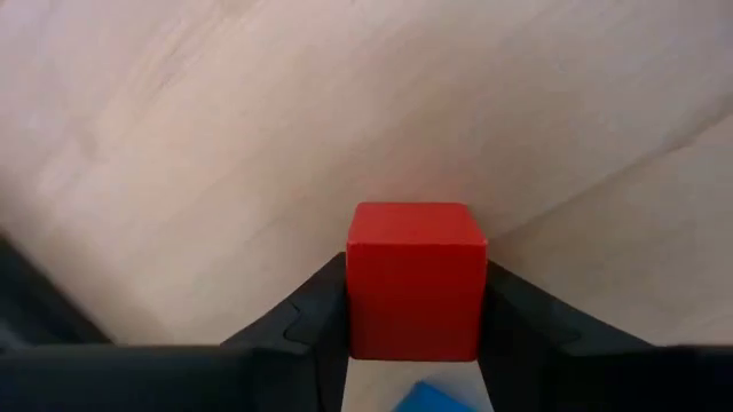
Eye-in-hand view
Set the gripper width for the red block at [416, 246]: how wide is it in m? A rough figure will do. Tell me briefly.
About 0.03 meters across.
